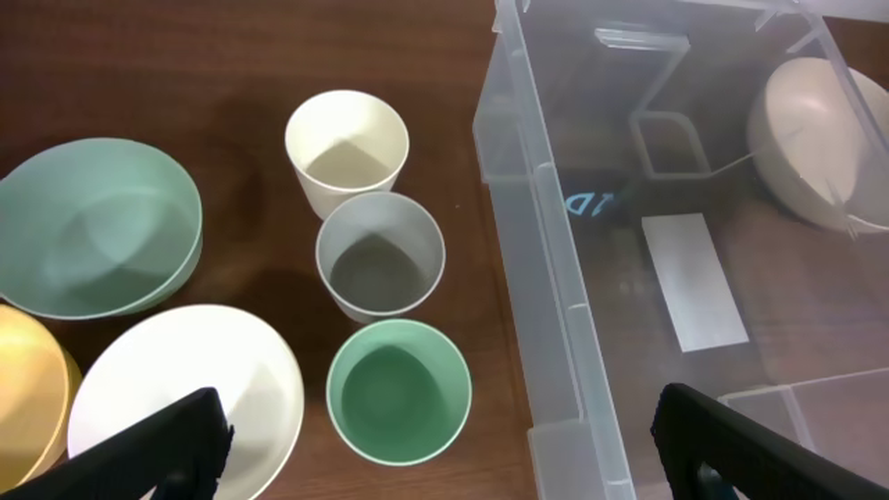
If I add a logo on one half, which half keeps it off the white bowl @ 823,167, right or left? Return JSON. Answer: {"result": "left"}
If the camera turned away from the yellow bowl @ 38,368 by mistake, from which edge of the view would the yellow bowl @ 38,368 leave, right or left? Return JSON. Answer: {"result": "left"}
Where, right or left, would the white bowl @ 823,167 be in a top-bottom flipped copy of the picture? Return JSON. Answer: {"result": "right"}
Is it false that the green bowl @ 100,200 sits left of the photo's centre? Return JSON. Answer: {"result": "no"}
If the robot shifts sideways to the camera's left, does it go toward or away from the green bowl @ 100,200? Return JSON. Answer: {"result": "toward"}
